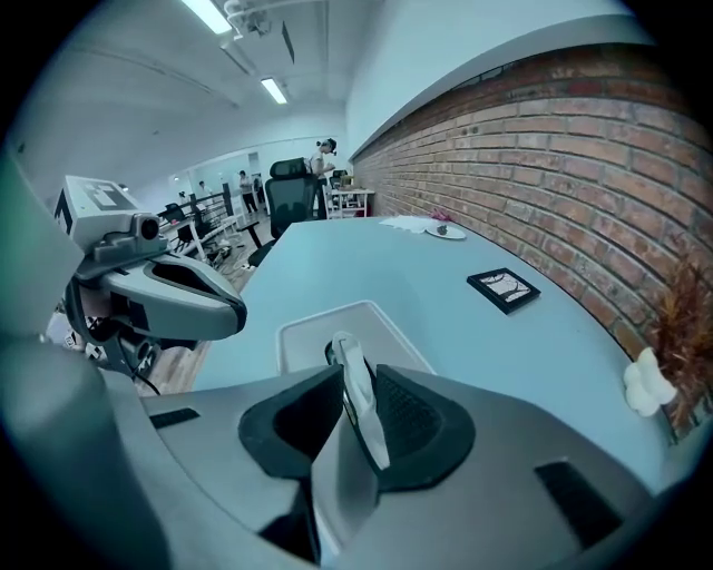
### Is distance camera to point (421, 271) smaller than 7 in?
no

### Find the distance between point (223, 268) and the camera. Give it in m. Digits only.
1.909

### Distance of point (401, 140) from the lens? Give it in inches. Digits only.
45.1

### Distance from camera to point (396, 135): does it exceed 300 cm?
no

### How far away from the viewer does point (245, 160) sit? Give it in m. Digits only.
3.391

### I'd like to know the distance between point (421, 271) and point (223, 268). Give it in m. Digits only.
2.512

